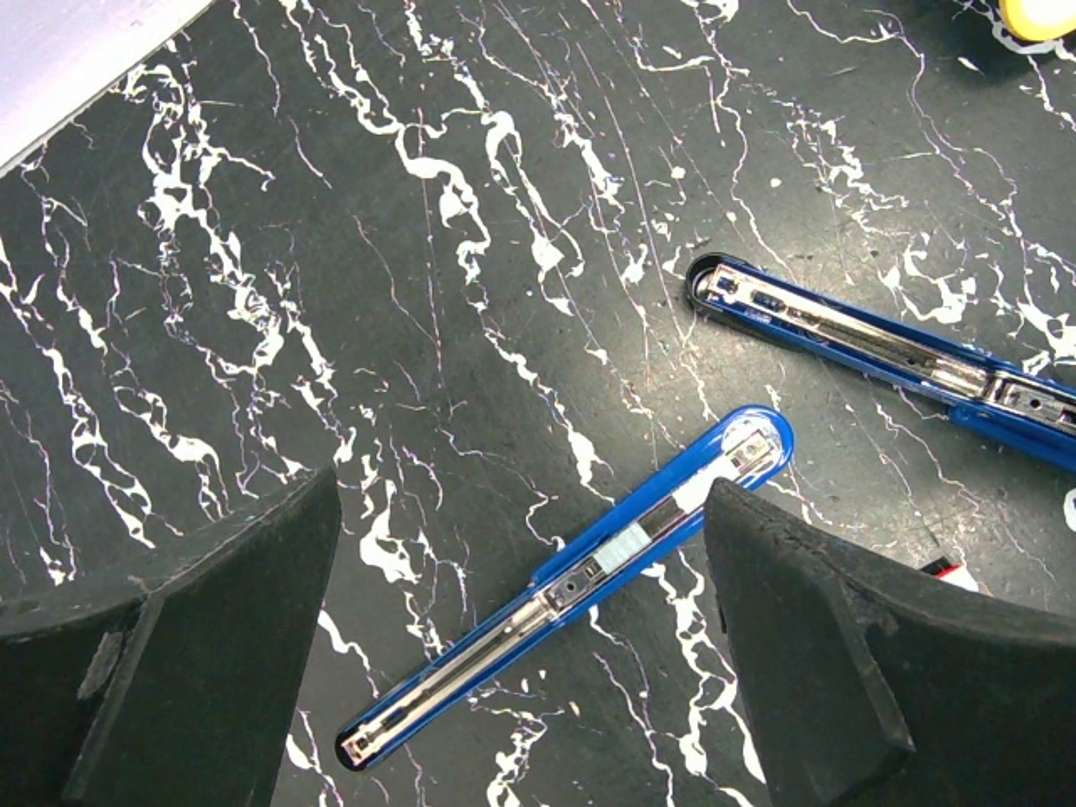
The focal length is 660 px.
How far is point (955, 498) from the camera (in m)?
0.310
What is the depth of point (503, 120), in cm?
36.3
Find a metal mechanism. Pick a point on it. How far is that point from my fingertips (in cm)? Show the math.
Where the fingertips would meet: at (517, 491), depth ≈ 14.9 cm
Metal mechanism: at (752, 453), depth ≈ 31.7 cm
Forward = object depth − fingertip depth = 31.7 − 14.9 = 16.8 cm
Right of the fingertips ≈ 11.1 cm
Down from the fingertips ≈ 0.3 cm
Distance = √(forward² + right² + down²) = √(16.8² + 11.1² + 0.3²) = 20.1 cm
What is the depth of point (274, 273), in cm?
39.1
